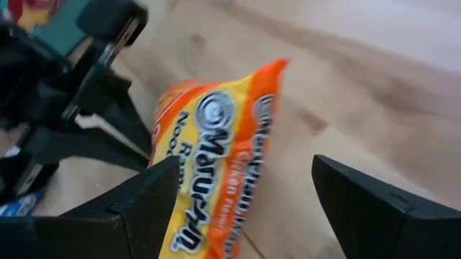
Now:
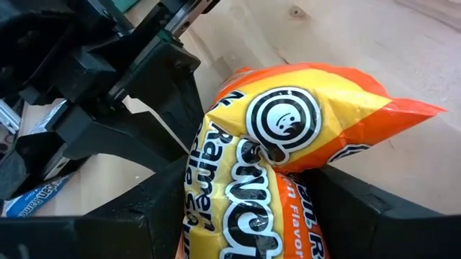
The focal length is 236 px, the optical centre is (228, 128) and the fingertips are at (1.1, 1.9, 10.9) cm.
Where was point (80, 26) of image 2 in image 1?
[33, 68]
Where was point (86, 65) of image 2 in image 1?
[43, 93]
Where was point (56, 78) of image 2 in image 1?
[22, 106]
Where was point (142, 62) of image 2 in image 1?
[84, 86]
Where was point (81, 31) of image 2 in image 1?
[36, 70]
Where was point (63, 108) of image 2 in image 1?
[27, 129]
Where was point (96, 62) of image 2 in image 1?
[51, 90]
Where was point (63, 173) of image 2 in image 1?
[32, 188]
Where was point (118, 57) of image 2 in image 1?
[67, 85]
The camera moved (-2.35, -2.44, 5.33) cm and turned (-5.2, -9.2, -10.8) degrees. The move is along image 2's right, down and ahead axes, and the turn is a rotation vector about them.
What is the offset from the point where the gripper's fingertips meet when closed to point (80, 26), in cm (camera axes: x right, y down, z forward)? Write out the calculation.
In image 1: (33, 68)
Lens distortion: small, but the shift is too small to rely on once the turn is undone
Estimated depth ≈ 10.3 cm
Right of the camera = (x - centre x) × depth / focal length = (80 - 228) × 10.3 / 236 = -6.5 cm
Down from the camera = (y - centre y) × depth / focal length = (26 - 128) × 10.3 / 236 = -4.5 cm
From the fingertips = (right, down, depth) - fingertips = (-6.5, -4.5, 10.3) - (1.1, 1.9, 10.9) = (-7.6, -6.4, -0.6) cm
Between the fingers? no
